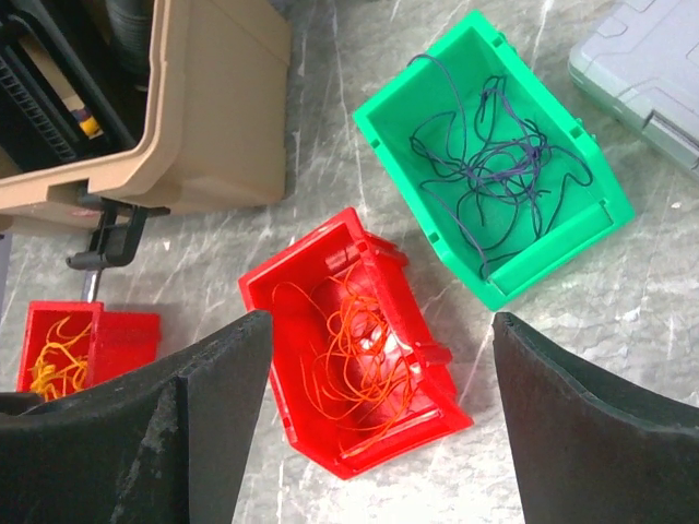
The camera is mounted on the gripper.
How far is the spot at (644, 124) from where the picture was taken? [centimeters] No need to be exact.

Somewhere near 30cm.

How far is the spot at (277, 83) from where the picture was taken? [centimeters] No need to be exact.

Somewhere near 48cm.

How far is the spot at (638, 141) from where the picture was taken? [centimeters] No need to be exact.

Somewhere near 33cm.

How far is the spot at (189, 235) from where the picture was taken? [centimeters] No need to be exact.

Somewhere near 56cm.

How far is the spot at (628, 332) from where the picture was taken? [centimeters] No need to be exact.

Somewhere near 32cm.

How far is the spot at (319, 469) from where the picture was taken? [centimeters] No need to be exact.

Somewhere near 43cm.

